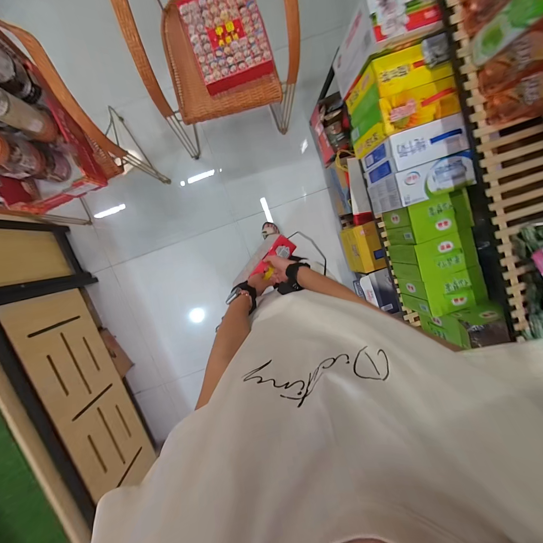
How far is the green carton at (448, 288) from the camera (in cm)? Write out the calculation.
Edge pixels: (403, 299), (486, 287)
True span ~ 32.9 cm
Span in pixels = sqrt((486 - 403)**2 + (299 - 287)**2) = 84 px
Focal length ~ 230 px
Depth = focal length * true span / span in pixels = 230 * 32.9 / 84 = 90.1 cm
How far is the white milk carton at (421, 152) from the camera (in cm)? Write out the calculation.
Edge pixels: (362, 166), (465, 129)
True span ~ 38.5 cm
Span in pixels = sqrt((465 - 362)**2 + (166 - 129)**2) = 109 px
Depth = focal length * true span / span in pixels = 230 * 38.5 / 109 = 81.2 cm
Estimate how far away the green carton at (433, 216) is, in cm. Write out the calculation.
Edge pixels: (387, 234), (470, 206)
True span ~ 32.7 cm
Span in pixels = sqrt((470 - 387)**2 + (234 - 206)**2) = 88 px
Depth = focal length * true span / span in pixels = 230 * 32.7 / 88 = 85.5 cm
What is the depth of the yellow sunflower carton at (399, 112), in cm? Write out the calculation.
Edge pixels: (352, 137), (456, 88)
True span ~ 38.4 cm
Span in pixels = sqrt((456 - 352)**2 + (137 - 88)**2) = 115 px
Depth = focal length * true span / span in pixels = 230 * 38.4 / 115 = 76.8 cm
